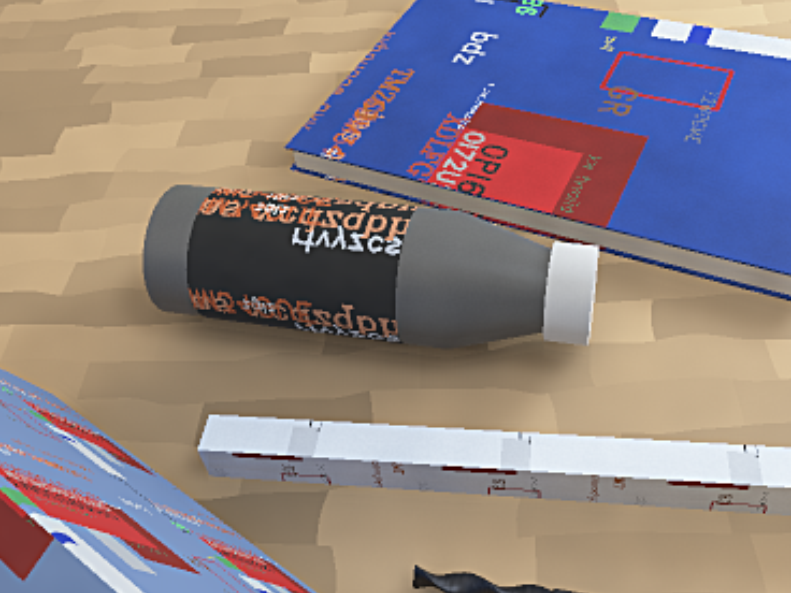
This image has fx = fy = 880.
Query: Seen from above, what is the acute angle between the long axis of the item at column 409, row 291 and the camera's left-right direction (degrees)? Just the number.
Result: 14
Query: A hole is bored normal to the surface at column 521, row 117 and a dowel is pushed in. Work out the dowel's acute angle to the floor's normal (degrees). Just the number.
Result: 0
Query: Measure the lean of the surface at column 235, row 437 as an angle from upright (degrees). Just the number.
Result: 90
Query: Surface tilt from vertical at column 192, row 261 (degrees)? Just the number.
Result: 39
